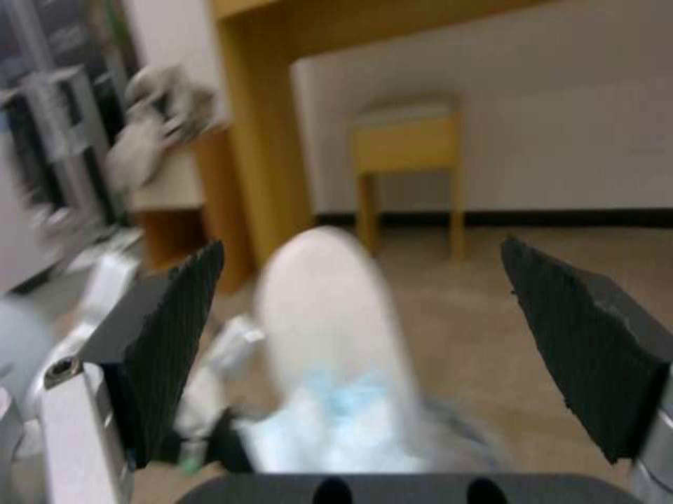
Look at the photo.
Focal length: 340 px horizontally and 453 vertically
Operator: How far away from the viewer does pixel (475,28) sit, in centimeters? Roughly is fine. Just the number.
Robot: 118
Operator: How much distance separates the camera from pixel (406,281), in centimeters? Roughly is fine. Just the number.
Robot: 108
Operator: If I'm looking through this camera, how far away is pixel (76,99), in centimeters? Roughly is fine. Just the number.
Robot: 222
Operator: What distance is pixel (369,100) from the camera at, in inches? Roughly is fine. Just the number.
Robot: 58
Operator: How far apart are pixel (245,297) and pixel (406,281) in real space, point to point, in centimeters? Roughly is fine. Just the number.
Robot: 54
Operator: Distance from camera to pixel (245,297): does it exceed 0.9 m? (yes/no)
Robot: yes
